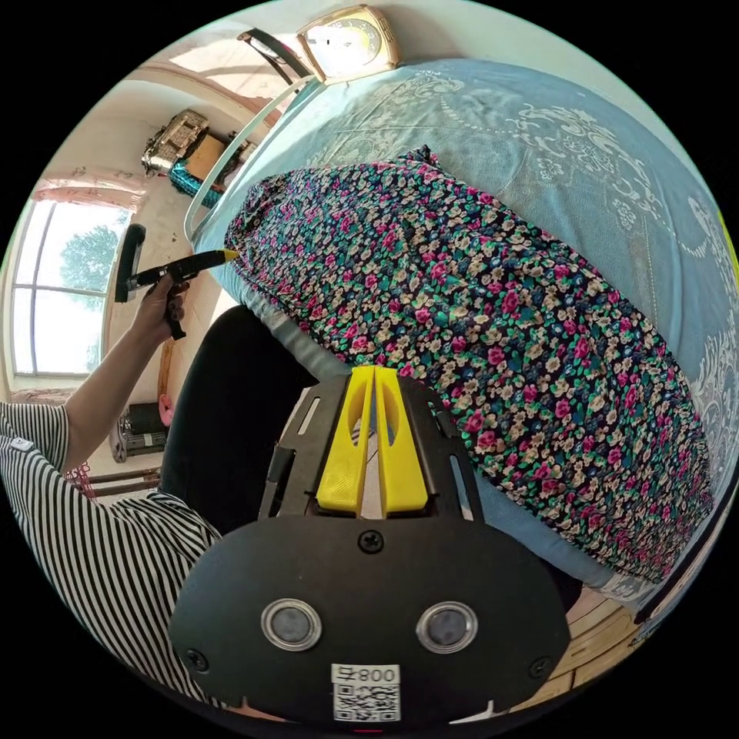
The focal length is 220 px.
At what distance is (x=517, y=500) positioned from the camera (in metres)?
0.149

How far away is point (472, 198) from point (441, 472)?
266 millimetres

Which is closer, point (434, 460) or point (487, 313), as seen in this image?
point (434, 460)

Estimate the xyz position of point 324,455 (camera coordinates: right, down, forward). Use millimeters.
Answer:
(-17, 28, 71)

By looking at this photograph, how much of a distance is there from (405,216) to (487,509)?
1.088ft

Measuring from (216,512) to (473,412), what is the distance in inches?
13.58

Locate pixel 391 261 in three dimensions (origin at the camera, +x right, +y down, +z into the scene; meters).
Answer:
(0.021, -0.129, 0.224)

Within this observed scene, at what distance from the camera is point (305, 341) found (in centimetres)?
27.0

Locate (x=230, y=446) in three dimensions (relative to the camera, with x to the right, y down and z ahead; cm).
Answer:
(-20.4, 10.0, 26.1)

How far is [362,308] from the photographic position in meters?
0.235

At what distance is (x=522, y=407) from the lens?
0.523 feet

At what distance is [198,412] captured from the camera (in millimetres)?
258

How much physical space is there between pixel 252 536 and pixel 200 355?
14.78 inches

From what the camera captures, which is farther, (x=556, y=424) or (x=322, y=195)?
(x=322, y=195)

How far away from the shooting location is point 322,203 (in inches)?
10.81

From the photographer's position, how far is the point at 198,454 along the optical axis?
0.775 ft

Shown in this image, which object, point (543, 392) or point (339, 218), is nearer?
point (543, 392)

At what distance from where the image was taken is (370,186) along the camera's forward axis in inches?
9.27

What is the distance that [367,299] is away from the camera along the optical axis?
233 mm

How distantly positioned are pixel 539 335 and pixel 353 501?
7.41 inches

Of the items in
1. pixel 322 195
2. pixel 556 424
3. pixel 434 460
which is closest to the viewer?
pixel 434 460

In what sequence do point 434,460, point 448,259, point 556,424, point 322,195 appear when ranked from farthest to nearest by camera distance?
1. point 322,195
2. point 448,259
3. point 556,424
4. point 434,460

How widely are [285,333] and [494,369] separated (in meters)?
0.268
